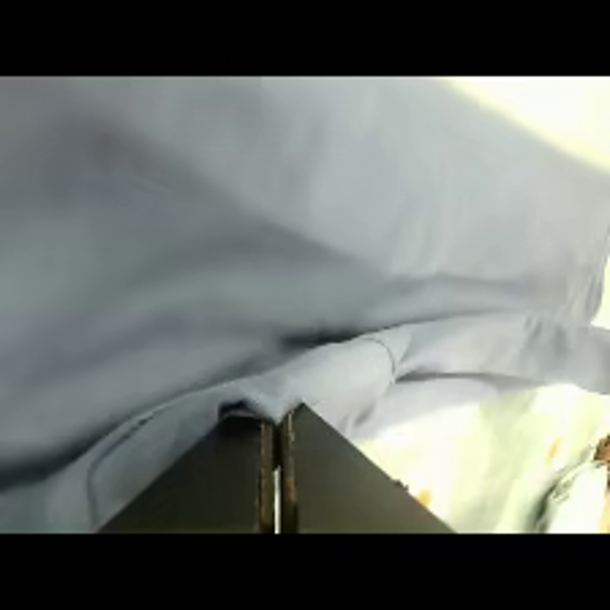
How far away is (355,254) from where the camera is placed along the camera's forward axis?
1.081 feet

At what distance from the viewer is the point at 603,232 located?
1.987 ft

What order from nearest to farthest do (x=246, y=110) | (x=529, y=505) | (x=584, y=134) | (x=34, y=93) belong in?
(x=34, y=93) < (x=246, y=110) < (x=584, y=134) < (x=529, y=505)

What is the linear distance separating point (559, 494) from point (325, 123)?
637 millimetres

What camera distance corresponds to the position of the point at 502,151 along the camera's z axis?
16.50 inches

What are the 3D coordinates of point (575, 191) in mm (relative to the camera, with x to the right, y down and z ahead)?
(236, -100, 529)

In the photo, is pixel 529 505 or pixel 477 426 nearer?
pixel 477 426

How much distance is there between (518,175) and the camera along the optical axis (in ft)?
1.46

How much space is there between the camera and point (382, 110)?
0.32m

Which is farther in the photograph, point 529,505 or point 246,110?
point 529,505

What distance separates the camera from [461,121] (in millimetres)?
372

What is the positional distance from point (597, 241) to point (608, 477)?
392 mm

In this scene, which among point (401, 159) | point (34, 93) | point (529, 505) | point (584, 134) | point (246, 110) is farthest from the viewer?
point (529, 505)

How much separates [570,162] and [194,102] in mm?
376

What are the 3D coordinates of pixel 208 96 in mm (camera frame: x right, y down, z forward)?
(-28, -80, 240)

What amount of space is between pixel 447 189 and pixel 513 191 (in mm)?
89

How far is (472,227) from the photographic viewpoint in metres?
0.42

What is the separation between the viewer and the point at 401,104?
32.7 centimetres

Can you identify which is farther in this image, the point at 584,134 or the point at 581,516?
the point at 581,516

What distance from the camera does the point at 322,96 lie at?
284 mm

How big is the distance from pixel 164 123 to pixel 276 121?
0.183ft

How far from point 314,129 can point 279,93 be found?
27 millimetres

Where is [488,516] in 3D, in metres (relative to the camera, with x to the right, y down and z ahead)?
(0.196, 0.193, 0.627)
